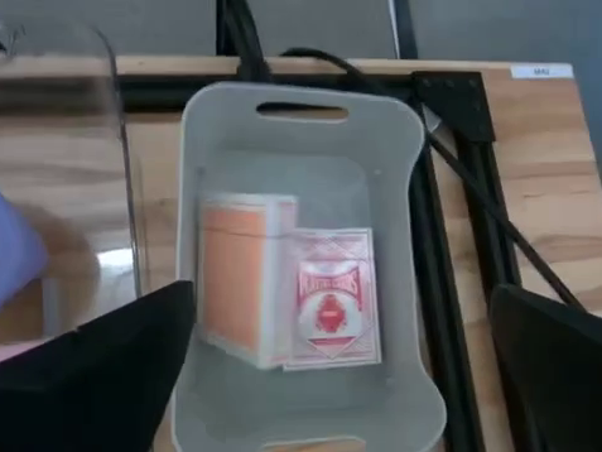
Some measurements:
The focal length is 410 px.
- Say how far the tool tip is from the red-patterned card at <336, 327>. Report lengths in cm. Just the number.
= 15.5
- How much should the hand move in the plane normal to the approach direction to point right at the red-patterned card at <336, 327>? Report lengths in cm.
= right 0.6 and down 9.3
